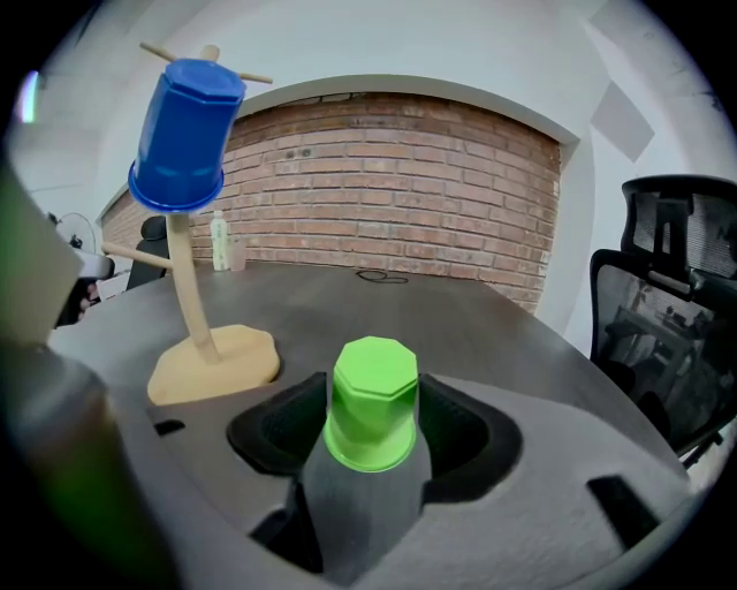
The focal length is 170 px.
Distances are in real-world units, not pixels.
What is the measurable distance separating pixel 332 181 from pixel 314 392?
2.238 feet

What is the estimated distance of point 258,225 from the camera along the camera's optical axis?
0.661 m

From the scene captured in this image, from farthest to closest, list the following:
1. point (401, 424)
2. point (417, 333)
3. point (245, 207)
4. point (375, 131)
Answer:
point (245, 207)
point (375, 131)
point (417, 333)
point (401, 424)

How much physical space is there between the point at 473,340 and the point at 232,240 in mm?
996

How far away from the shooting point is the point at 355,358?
0.096 meters

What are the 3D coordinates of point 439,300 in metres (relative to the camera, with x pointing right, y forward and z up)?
(0.176, 0.410, -0.027)

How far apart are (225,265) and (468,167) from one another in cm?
96.5

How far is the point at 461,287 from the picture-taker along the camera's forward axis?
525 millimetres

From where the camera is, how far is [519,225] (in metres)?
0.533

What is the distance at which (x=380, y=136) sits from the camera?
505 millimetres

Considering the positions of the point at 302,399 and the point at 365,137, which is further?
the point at 365,137

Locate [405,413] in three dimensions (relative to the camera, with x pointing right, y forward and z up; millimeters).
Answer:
(23, 90, -74)

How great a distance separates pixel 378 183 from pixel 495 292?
55.5 cm

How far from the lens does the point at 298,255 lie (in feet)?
2.236

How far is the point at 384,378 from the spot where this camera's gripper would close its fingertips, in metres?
0.027

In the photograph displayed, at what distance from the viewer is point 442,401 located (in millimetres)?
67

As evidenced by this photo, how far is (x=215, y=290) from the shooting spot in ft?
1.186

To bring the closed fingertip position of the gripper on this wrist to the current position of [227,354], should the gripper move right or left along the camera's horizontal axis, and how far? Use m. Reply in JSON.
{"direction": "left", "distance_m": 0.157}

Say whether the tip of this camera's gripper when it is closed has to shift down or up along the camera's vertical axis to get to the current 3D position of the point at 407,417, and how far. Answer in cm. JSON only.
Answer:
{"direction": "down", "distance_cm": 2.8}

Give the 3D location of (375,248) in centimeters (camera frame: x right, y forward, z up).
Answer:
(2.9, 63.8, 15.4)

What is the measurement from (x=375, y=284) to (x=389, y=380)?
0.420m

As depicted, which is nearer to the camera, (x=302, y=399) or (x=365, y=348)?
(x=302, y=399)

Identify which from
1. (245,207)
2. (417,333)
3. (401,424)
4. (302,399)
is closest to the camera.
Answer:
(302,399)

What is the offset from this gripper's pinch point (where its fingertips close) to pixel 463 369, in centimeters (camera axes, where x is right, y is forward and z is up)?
(12.7, 8.5, -4.8)

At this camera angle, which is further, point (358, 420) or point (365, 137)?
point (365, 137)

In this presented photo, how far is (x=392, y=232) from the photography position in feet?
2.008

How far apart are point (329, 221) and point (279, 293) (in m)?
0.366
